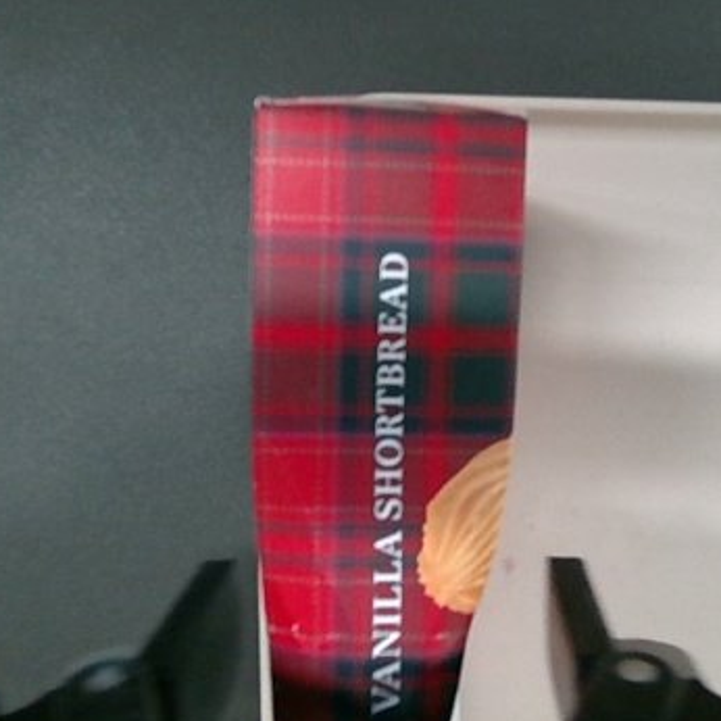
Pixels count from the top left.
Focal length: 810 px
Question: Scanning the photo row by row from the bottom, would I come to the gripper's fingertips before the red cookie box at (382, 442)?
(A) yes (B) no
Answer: (A) yes

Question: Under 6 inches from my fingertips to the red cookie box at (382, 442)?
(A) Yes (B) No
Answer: (A) Yes

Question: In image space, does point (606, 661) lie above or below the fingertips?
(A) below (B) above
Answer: (A) below

